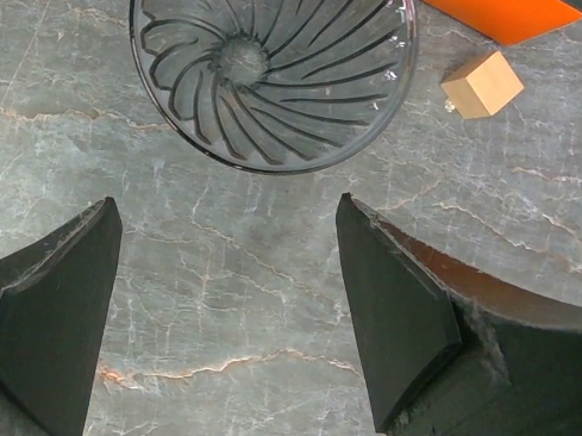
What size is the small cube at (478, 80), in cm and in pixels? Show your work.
Actual size ≈ 3.0 cm
Endpoints: (466, 63), (498, 110)
Size in the image = √((498 − 466)² + (110 − 63)²) = 57 px
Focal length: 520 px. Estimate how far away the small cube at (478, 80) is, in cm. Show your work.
Distance = focal length × actual size / size in the image = 520 × 3.0 / 57 = 27.4 cm
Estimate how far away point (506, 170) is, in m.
0.296
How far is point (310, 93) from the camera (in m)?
0.226
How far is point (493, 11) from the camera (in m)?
0.265
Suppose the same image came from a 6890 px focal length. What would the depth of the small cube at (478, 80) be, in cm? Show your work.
Distance = focal length × actual size / size in the image = 6890 × 3.0 / 57 = 362.6 cm
